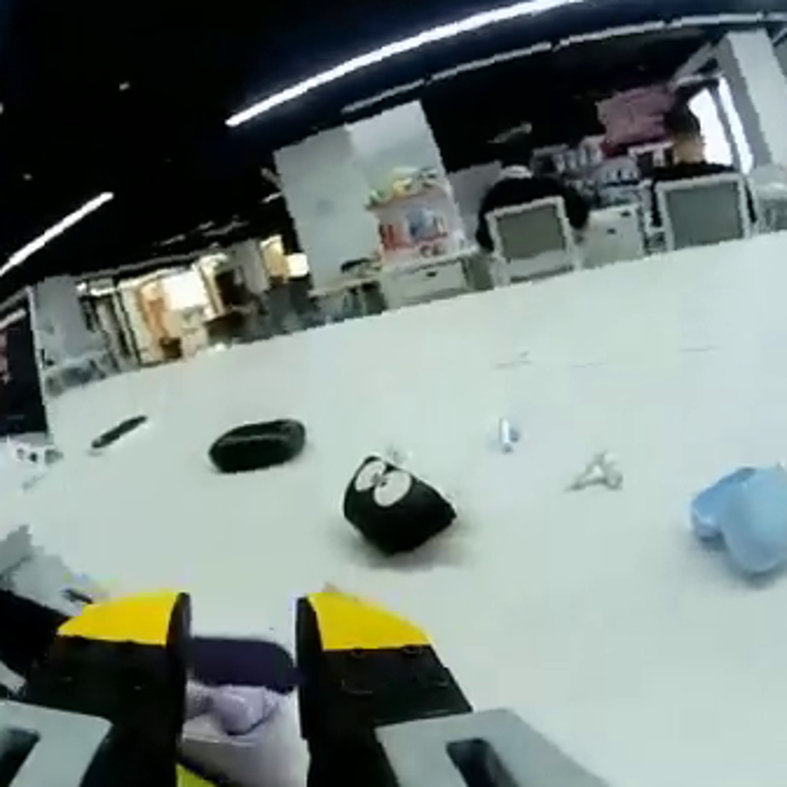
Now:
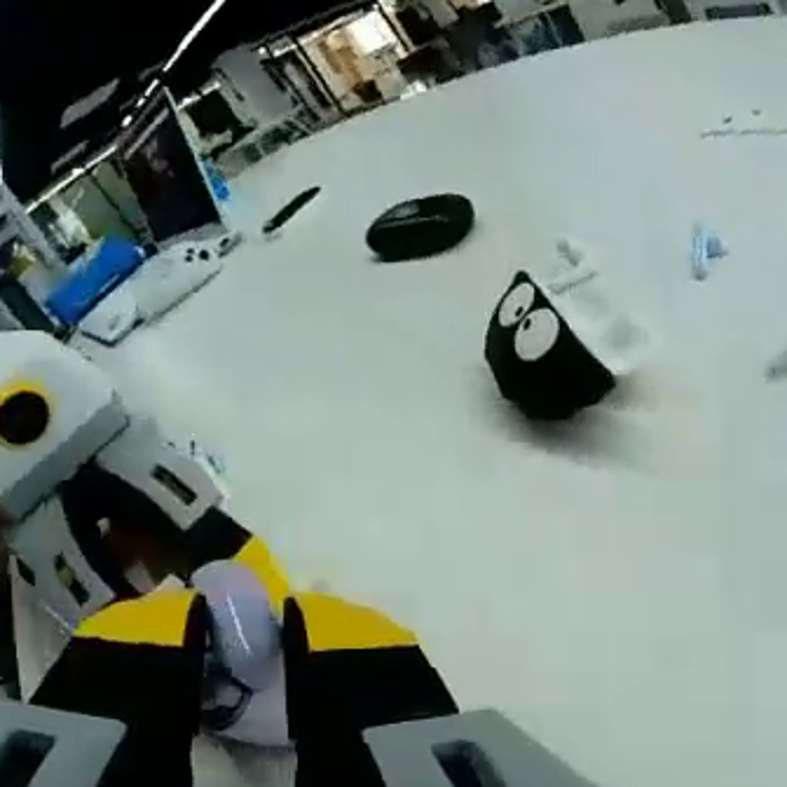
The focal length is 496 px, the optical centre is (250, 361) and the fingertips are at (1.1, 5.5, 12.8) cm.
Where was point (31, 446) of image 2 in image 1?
out of view
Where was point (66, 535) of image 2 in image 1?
out of view
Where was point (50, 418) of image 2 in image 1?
out of view
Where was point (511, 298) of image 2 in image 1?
[364, 472]
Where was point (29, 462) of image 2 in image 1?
out of view
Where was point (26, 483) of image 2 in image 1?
out of view
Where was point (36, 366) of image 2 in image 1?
out of view
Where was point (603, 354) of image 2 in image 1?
[445, 495]
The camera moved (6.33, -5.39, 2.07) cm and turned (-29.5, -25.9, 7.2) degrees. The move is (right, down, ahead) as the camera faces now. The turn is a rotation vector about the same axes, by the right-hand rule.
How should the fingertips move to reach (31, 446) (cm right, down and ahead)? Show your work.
Same point in image 1: out of view, so can't triangulate
Depth by eye ≈ 17.5 cm
Right of the camera ≈ -8.4 cm
Down from the camera ≈ 3.2 cm
Offset = (right, down, depth) - fingertips = (-8.4, 3.2, 17.5) - (1.1, 5.5, 12.8) = (-9.5, -2.3, 4.7) cm
Would the fingertips close on that exact spot? no
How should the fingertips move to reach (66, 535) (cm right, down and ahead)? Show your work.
Same point in image 1: out of view, so can't triangulate
Depth by eye ≈ 18.2 cm
Right of the camera ≈ -7.4 cm
Down from the camera ≈ 7.0 cm
Offset = (right, down, depth) - fingertips = (-7.4, 7.0, 18.2) - (1.1, 5.5, 12.8) = (-8.5, 1.5, 5.4) cm
Would the fingertips close on that exact spot? no
